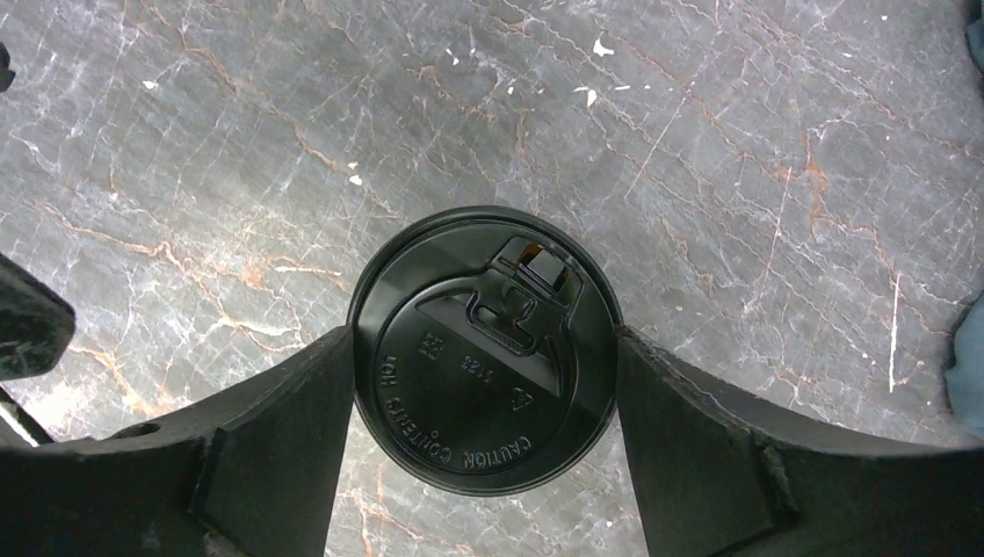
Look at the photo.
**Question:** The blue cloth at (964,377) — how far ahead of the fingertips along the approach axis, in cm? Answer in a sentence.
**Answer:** To be level with the blue cloth at (964,377), the gripper must still advance 4.9 cm.

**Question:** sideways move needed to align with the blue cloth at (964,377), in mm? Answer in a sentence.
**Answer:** Measured left/right from the fingertips, the blue cloth at (964,377) sits 262 mm right.

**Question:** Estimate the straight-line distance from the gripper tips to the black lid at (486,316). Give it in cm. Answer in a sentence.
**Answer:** The distance from the fingertips to the black lid at (486,316) is 0.8 cm.

